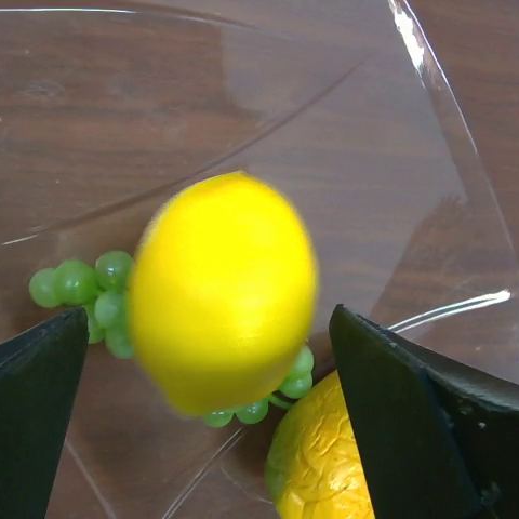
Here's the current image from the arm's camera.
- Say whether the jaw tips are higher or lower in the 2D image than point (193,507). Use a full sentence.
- In the 2D image, the jaw tips appear higher than point (193,507).
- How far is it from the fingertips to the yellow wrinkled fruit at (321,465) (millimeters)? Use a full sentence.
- The gap from the gripper tips to the yellow wrinkled fruit at (321,465) is around 97 millimetres.
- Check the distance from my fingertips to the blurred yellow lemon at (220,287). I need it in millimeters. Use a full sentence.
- The blurred yellow lemon at (220,287) lies roughly 17 millimetres from the fingertips.
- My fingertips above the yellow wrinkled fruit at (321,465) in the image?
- Yes.
